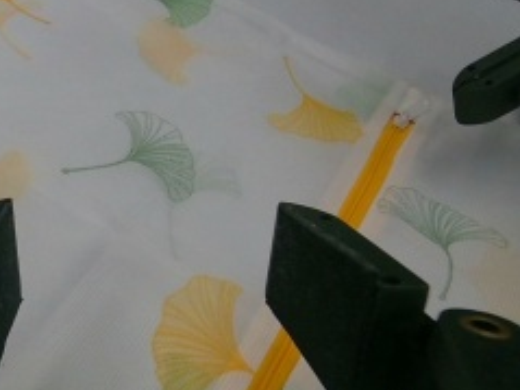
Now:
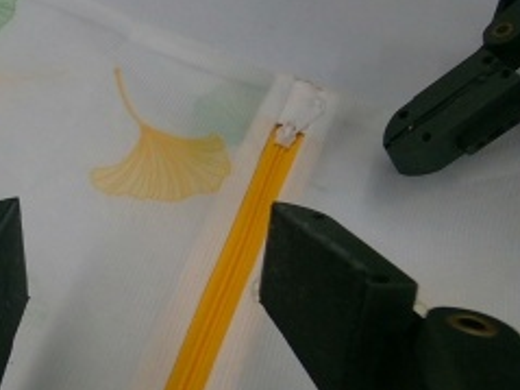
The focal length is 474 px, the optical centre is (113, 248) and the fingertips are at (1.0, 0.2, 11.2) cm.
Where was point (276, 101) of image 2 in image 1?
[395, 97]
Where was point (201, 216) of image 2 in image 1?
[343, 156]
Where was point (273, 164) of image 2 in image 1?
[391, 137]
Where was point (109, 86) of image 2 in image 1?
[280, 66]
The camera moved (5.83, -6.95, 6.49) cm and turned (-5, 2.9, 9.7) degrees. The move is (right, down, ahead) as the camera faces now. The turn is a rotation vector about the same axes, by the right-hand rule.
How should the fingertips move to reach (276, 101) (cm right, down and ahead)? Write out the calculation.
Match in image 1: (395, 97)
Lens distortion: small
With the camera's turn undone = (395, 97) rotated by (5, -2.9, -9.7) degrees = (340, 11)
Disparity in y = 11 − 101 = -90 px
Pixels from centre = 11 − 248 = -237 px
Depth = (focal length × move down − pixels from centre × move ahead) / disparity = (474 × (-6.95) − (-237) × 6.49) / (-90) = (-3294.3 − (-1538.13)) / (-90) = -1756.17 / (-90) = 19.5 cm
Right of the camera = (x − centre x) × depth / focal length = (276 − 113) × 19.5 / 474 = 6.7 cm
Down from the camera = (y − centre y) × depth / focal length = (101 − 248) × 19.5 / 474 = -6.0 cm
From the fingertips = (right, down, depth) − fingertips = (6.7, -6.0, 19.5) − (1.0, 0.2, 11.2) = (5.7, -6.2, 8.3) cm
Between the fingers? no
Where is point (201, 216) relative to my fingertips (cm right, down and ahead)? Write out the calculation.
Match in image 1: (343, 156)
Lens distortion: small
With the camera's turn undone = (343, 156) rotated by (5, -2.9, -9.7) degrees = (297, 79)
Disparity in y = 79 − 216 = -137 px
Pixels from centre = 79 − 248 = -169 px
Depth = (focal length × move down − pixels from centre × move ahead) / disparity = (474 × (-6.95) − (-169) × 6.49) / (-137) = (-3294.3 − (-1096.81)) / (-137) = -2197.49 / (-137) = 16.0 cm
Right of the camera = (x − centre x) × depth / focal length = (201 − 113) × 16.0 / 474 = 3.0 cm
Down from the camera = (y − centre y) × depth / focal length = (216 − 248) × 16.0 / 474 = -1.1 cm
From the fingertips = (right, down, depth) − fingertips = (3.0, -1.1, 16.0) − (1.0, 0.2, 11.2) = (2.0, -1.3, 4.8) cm
Between the fingers? no
